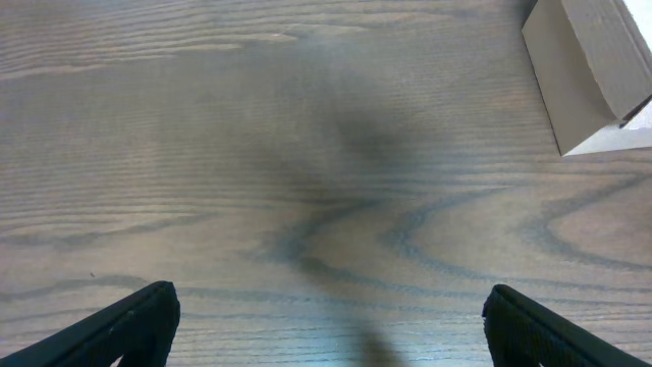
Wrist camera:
In the image from the wrist camera, what shift lines the gripper up on the box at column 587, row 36, in mm? Count right and down as positive.
178, -64

By how much should the gripper move forward to bring its tips level with the box, in mm?
176

